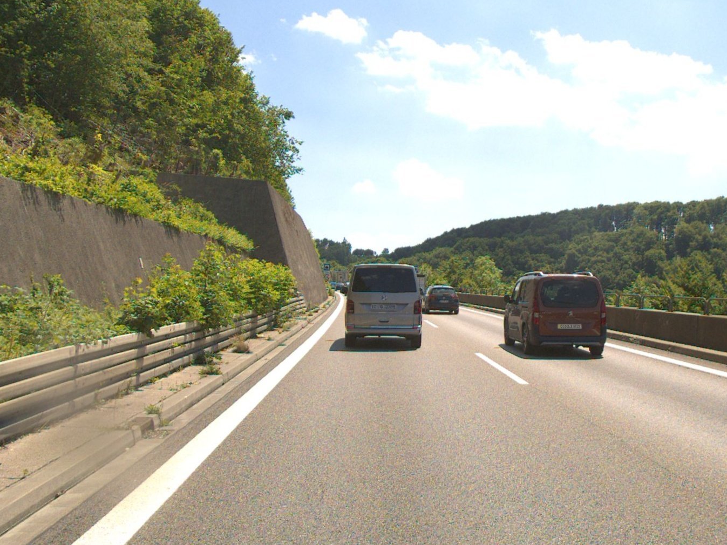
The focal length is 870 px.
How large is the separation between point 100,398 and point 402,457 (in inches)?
145

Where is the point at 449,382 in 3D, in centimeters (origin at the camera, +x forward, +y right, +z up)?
(1370, 136, -166)

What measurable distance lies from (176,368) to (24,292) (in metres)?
2.65

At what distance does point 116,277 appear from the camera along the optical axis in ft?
55.3

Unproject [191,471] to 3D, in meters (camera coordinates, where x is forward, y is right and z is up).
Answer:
(7.12, -1.39, -1.54)

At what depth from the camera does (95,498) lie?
20.5 ft

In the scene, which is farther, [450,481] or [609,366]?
[609,366]

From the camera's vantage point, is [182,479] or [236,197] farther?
[236,197]

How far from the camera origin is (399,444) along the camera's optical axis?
836cm

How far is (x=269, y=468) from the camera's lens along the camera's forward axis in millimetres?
7225

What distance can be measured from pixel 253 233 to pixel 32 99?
411 inches

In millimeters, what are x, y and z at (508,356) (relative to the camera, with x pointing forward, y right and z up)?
(18943, 3183, -1748)

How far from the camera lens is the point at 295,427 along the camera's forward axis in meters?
9.43

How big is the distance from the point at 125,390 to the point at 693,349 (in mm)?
13507

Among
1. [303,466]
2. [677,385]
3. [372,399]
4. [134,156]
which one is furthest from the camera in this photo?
[134,156]

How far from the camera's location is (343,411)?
34.3 feet

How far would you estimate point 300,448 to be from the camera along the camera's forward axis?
323 inches

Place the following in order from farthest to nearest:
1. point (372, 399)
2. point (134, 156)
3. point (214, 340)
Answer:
point (134, 156)
point (214, 340)
point (372, 399)

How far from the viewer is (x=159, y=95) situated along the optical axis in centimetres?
4841

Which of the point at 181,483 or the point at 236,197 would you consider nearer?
the point at 181,483

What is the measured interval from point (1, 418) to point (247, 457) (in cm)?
201

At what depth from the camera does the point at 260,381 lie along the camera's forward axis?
532 inches

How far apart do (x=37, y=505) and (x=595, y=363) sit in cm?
1338
